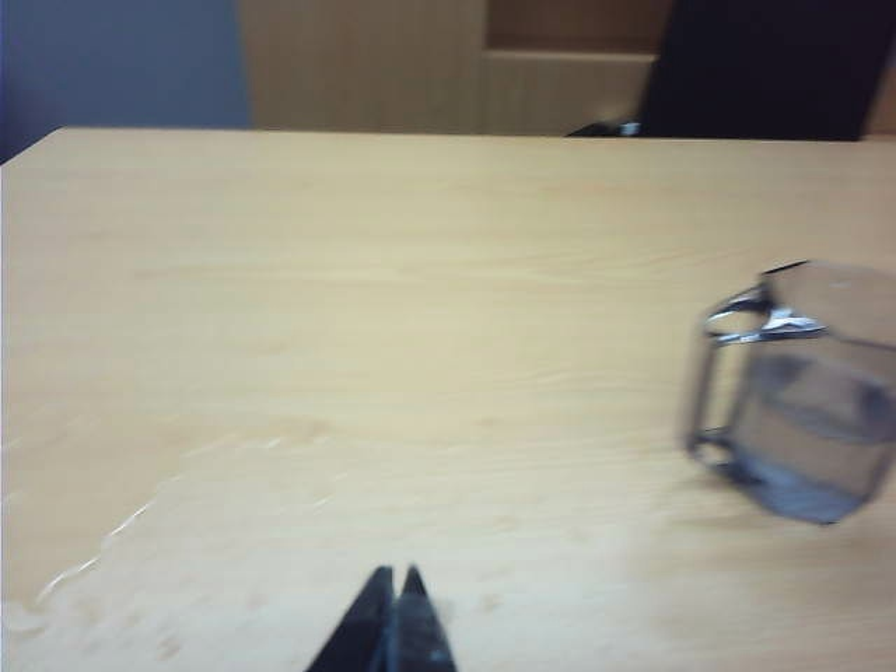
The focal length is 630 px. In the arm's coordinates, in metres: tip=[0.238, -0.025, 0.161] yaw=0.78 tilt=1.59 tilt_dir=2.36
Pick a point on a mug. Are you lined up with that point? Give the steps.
Mug: at (805, 406)
Where the gripper would land, going straight down: below the picture
Error right in the picture ≈ 0.152 m
Error up in the picture ≈ 0.156 m
Picture right, in the arm's axes = (cos(yaw), sin(yaw)) = (cos(0.78), sin(0.78)) = (0.711, 0.703)
Picture up, in the arm's axes = (-sin(yaw), cos(yaw)) = (-0.703, 0.711)
Move = error right × picture right + error up × picture up = 0.152 × (0.711, 0.703) + 0.156 × (-0.703, 0.711) = (-0.002, 0.218) m
Target = tip + move = (0.238, -0.025) + (-0.002, 0.218) = (0.236, 0.193) m
Distance to move = √((-0.002)² + 0.218²) = 0.218 m
Lined up (within 0.02 m)? 0.218 ≥ 0.02, so no
